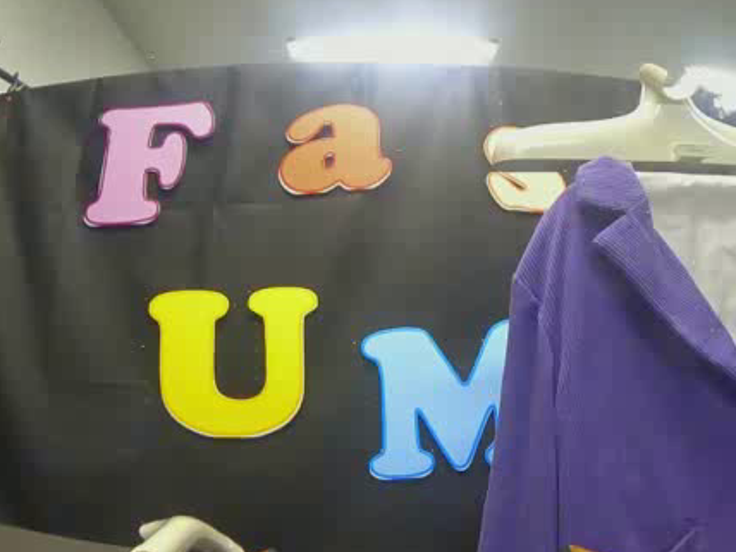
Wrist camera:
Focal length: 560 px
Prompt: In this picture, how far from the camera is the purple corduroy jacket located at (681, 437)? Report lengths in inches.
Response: 15.8 in

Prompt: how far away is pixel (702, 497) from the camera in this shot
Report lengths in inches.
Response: 15.1 in

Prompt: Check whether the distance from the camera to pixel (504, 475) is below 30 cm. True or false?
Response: False

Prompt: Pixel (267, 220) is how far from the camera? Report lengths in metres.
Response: 1.104 m

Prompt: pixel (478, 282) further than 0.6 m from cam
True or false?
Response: True

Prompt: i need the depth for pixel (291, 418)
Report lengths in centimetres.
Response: 98.5 cm

